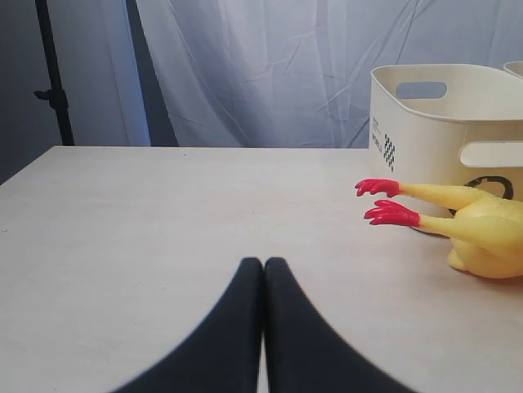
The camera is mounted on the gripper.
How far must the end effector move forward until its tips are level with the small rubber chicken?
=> 21.2 cm.
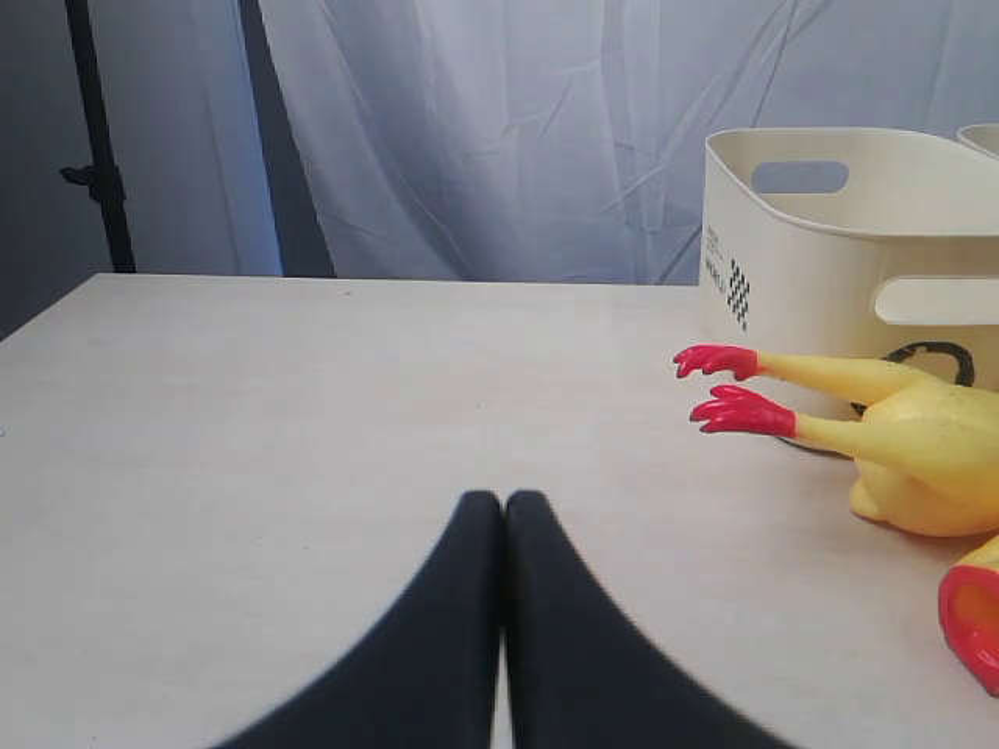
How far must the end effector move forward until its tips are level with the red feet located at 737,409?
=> 21.9 cm.
